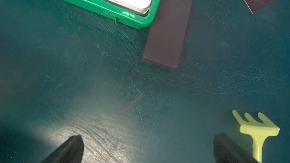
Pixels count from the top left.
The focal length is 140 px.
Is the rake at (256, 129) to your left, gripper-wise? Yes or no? no
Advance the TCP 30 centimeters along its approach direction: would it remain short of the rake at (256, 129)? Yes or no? no
